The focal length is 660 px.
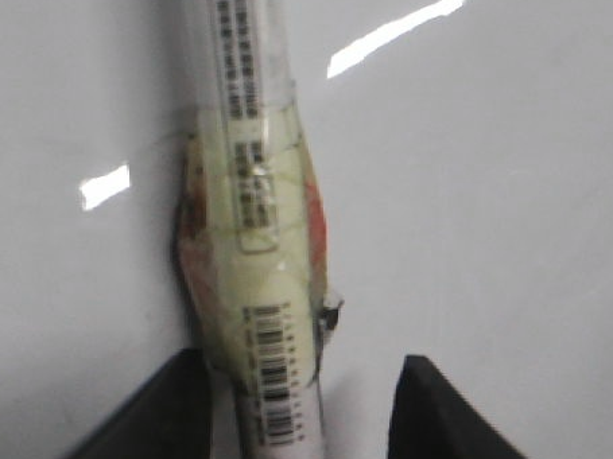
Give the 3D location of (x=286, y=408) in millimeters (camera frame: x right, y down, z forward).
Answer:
(-3, 27, 101)

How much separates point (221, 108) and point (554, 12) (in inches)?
4.03

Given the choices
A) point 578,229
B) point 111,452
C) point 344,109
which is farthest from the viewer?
point 578,229

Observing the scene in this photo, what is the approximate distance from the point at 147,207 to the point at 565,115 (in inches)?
4.21

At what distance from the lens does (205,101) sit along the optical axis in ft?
0.303

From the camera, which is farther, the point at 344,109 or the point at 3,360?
the point at 344,109

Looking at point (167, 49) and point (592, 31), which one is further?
point (592, 31)

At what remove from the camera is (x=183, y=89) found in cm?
11.3

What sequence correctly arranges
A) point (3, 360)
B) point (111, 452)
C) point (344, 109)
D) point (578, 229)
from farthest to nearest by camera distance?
point (578, 229)
point (344, 109)
point (3, 360)
point (111, 452)

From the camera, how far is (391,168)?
138 millimetres

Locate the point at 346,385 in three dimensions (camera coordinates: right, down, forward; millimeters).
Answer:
(8, 33, 140)

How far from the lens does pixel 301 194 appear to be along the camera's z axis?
0.315 ft

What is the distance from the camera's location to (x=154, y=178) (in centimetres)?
11.3

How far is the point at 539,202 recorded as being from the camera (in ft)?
0.535

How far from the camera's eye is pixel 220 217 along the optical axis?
3.77 inches

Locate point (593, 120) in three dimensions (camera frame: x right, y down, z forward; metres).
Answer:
(0.073, -0.028, 0.170)

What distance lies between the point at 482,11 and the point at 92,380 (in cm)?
11.0

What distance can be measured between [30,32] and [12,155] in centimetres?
1.9

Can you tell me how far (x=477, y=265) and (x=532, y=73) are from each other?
4.7 centimetres

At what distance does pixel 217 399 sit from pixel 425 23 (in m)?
0.086

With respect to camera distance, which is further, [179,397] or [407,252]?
[407,252]

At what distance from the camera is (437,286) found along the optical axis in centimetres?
14.9

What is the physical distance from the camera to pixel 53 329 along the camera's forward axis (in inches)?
4.24
